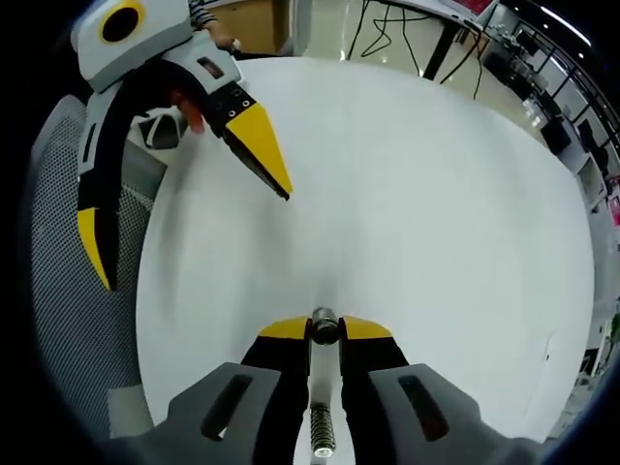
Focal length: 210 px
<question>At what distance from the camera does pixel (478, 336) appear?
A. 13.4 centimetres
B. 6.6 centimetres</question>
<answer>A</answer>
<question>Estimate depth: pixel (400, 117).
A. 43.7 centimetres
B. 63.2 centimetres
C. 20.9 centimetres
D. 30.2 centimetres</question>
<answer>C</answer>
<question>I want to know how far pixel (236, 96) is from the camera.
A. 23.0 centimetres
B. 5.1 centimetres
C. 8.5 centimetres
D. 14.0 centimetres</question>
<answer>C</answer>
